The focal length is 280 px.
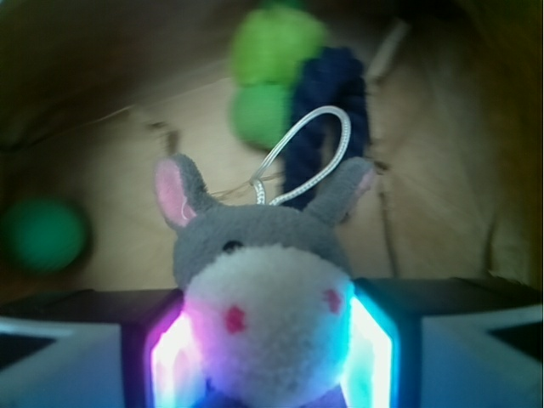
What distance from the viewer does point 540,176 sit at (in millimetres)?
122

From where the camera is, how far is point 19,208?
0.445 feet

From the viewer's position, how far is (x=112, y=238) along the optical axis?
0.155 metres

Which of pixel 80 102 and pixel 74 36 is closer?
pixel 74 36

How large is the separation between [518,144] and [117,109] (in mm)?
214

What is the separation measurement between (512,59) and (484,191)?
0.221ft

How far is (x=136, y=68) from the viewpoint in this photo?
14.8cm

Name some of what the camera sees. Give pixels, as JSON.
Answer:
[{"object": "gray animal", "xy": [264, 288]}]

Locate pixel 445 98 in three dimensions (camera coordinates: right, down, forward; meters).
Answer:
(0.102, -0.060, 0.145)

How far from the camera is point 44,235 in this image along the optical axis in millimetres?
138

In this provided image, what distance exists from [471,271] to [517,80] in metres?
0.100

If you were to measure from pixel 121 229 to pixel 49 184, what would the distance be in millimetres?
52

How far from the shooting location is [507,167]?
13.5cm

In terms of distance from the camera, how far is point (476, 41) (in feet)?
0.413

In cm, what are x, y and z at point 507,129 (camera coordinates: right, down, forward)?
(12.8, -4.0, 13.2)

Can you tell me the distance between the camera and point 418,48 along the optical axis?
14.5 centimetres
